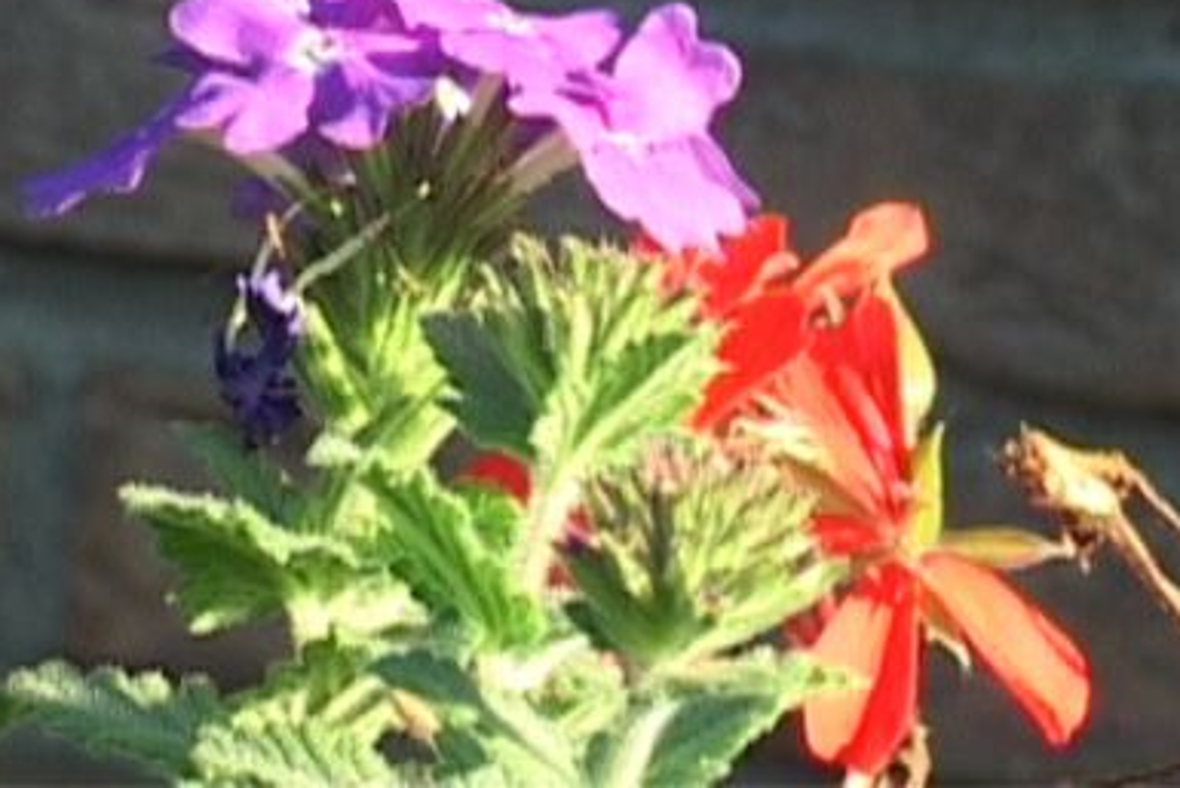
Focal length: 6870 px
Question: So how far is the orange-red flower @ [902, 550] from the violet flower @ [412, 44]?
a. 82mm
b. 161mm
Answer: a

Question: How far from the camera would you say the violet flower @ [412, 44] is?
a. 677mm
b. 1262mm
Answer: a

